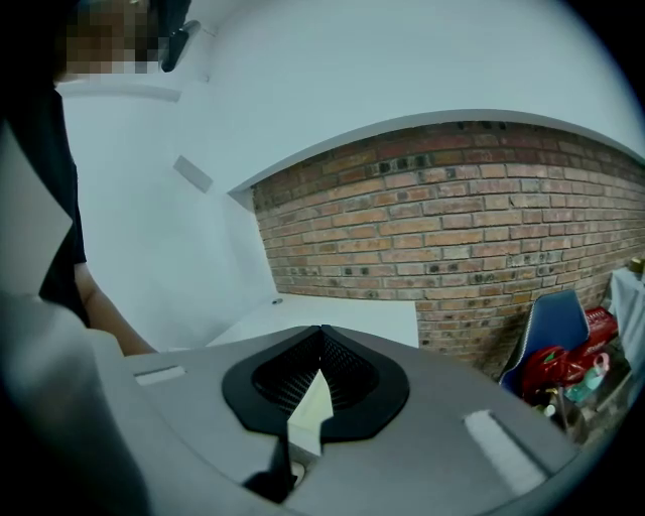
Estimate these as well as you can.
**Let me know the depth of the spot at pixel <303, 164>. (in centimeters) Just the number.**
63

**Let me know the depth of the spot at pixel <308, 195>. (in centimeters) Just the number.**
67

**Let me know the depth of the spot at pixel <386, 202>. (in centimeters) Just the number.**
54

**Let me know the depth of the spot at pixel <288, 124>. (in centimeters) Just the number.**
45

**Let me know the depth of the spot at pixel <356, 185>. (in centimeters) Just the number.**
57

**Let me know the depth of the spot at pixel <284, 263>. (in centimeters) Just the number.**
86

